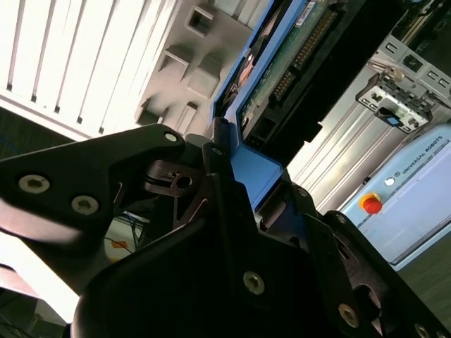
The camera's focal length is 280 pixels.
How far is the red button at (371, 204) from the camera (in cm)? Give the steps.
Physical size ≈ 3.2 cm
Edge pixels: (366, 199), (379, 212)
Apparent size = sqrt((379 - 366)^2 + (212 - 199)^2) = 18 px
Depth = focal length * physical size / apparent size = 280 * 3.2 / 18 = 49.8 cm
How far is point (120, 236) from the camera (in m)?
1.521
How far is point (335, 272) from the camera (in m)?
0.083
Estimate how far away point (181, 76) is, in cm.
43.0
